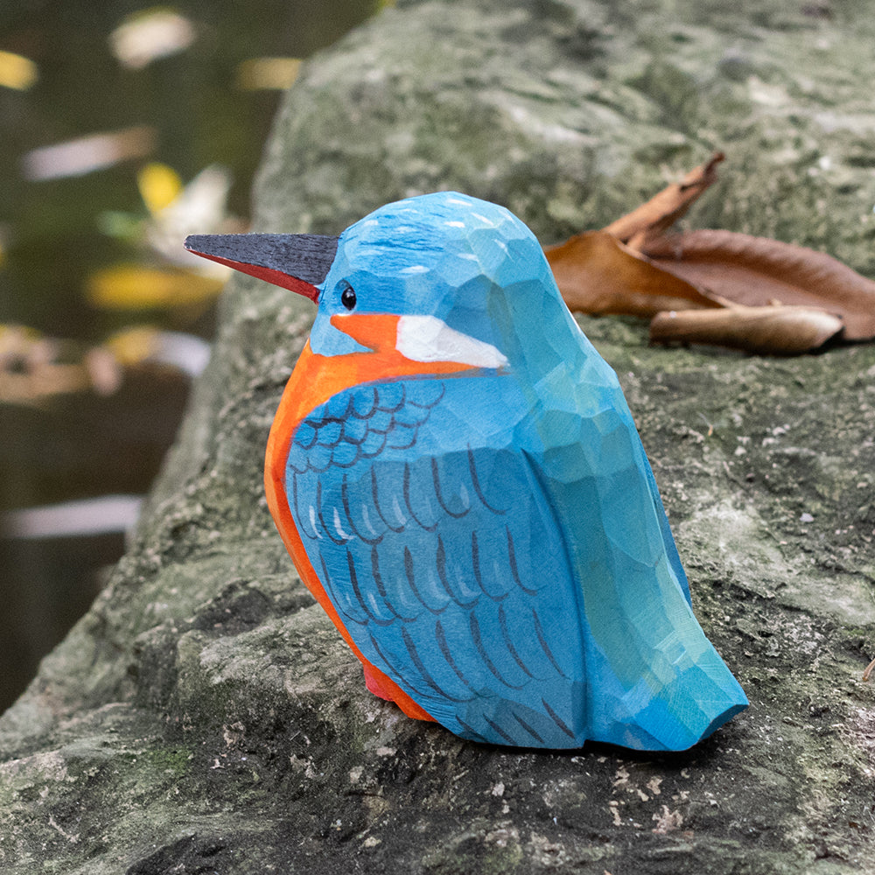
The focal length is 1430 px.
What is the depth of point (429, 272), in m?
0.21
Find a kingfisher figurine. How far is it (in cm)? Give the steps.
Location: (479, 490)
Endpoints: (339, 236), (619, 744)
Apparent size = √((619 − 339)² + (744 − 236)²) = 580 px
Real size ≈ 8.6 cm
Distance = focal length × real size / apparent size = 1430 × 8.6 / 580 = 21.2 cm
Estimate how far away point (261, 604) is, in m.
0.27
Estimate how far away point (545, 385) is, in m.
0.21
